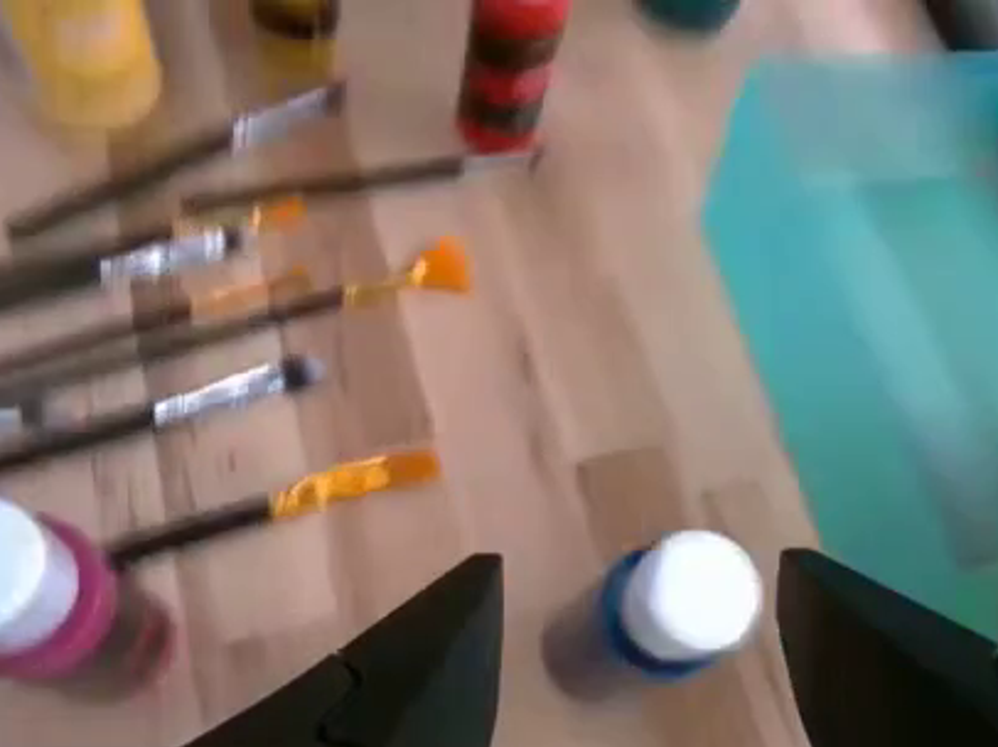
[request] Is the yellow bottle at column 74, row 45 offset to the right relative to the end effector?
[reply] No
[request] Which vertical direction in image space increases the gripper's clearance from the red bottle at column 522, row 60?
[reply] Down
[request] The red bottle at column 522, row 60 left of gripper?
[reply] Yes
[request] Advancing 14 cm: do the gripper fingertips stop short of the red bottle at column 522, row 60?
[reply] Yes
